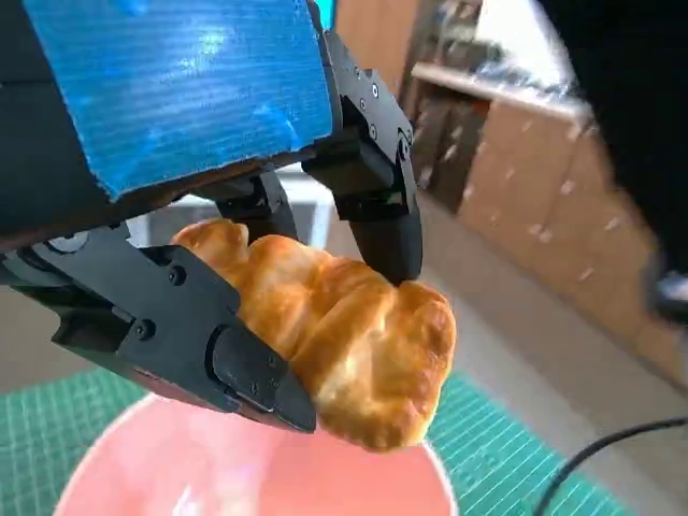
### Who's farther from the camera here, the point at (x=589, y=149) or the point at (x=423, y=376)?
the point at (x=589, y=149)

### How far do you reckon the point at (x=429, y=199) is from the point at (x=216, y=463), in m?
3.01 metres

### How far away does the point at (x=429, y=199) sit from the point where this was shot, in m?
3.14 metres

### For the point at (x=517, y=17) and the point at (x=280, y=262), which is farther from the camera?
the point at (x=517, y=17)

